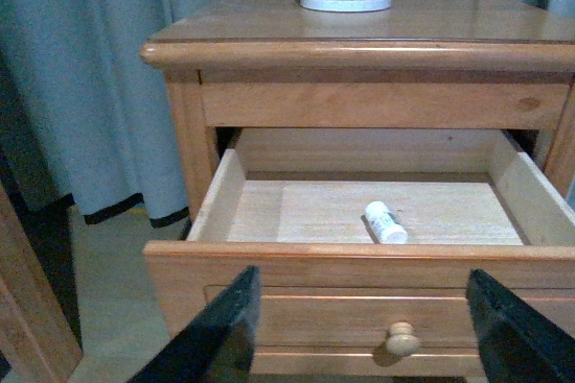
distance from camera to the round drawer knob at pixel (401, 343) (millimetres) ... 315
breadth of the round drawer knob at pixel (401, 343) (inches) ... 1
